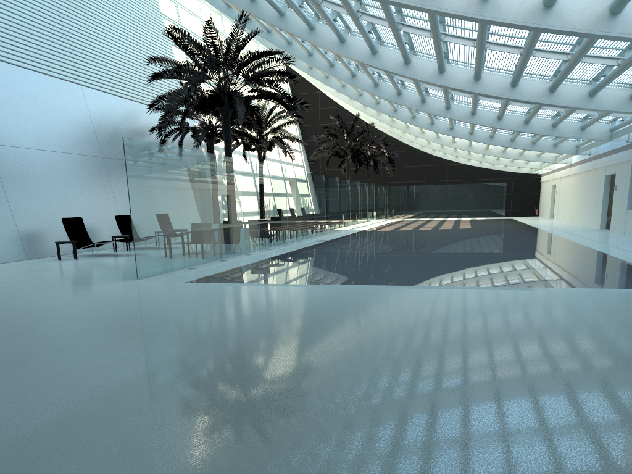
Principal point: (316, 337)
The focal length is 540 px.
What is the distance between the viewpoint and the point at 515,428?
3.27m

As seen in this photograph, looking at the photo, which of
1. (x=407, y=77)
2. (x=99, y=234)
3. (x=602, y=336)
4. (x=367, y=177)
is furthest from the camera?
(x=367, y=177)

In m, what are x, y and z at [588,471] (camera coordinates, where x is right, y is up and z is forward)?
(1.38, -0.68, 2.73)

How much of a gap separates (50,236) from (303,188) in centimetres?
939

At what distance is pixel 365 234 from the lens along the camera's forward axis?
25.0 metres

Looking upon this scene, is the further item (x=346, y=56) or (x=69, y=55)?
(x=69, y=55)

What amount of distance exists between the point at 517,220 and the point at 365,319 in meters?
34.7

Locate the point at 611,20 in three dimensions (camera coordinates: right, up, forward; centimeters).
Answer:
(444, 476, 809)

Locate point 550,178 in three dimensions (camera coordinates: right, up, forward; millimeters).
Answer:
(16215, 10984, 37154)

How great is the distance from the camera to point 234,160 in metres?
14.7

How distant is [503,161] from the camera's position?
120ft

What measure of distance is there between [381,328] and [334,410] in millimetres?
2476

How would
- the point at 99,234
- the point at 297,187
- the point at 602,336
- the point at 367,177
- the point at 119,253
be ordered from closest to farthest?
1. the point at 602,336
2. the point at 119,253
3. the point at 99,234
4. the point at 297,187
5. the point at 367,177

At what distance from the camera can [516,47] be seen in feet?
37.0

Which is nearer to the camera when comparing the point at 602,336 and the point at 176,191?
the point at 602,336

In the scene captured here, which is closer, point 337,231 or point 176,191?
point 176,191

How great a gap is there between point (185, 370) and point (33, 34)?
18094mm

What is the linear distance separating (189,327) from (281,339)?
1305 mm

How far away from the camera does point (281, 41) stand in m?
21.0

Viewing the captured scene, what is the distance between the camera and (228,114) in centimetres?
1666

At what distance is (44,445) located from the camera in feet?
10.5

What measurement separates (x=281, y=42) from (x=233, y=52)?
6444 millimetres

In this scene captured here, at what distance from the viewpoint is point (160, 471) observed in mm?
2839
